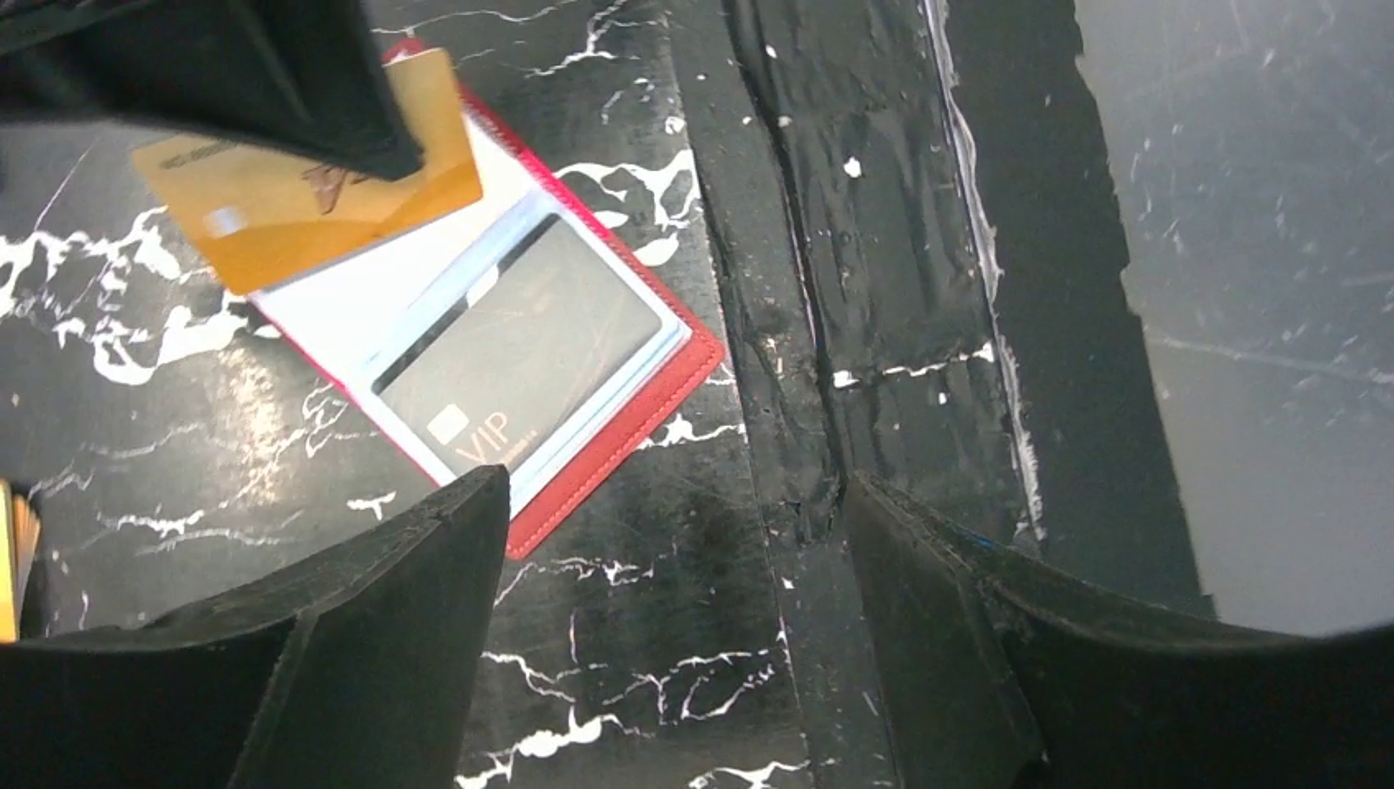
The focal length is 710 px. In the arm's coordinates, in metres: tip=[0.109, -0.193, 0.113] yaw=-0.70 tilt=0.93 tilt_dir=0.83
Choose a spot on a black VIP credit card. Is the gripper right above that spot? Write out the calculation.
Black VIP credit card: pixel (505, 369)
Spot straight below the gripper: (659, 467)
Offset right in the image ~ -0.052 m
Offset up in the image ~ 0.034 m
Image right, in the arm's axes = (cos(yaw), sin(yaw)) = (cos(-0.70), sin(-0.70)) = (0.765, -0.644)
Image up, in the arm's axes = (-sin(yaw), cos(yaw)) = (0.644, 0.765)
Move = offset right * image right + offset up * image up = -0.052 * (0.765, -0.644) + 0.034 * (0.644, 0.765) = (-0.018, 0.059) m
New position = tip + move = (0.109, -0.193) + (-0.018, 0.059) = (0.091, -0.134) m
Length of the move = sqrt((-0.018)**2 + 0.059**2) = 0.062 m
Lined up (within 0.02 m)? 0.062 >= 0.02, so no
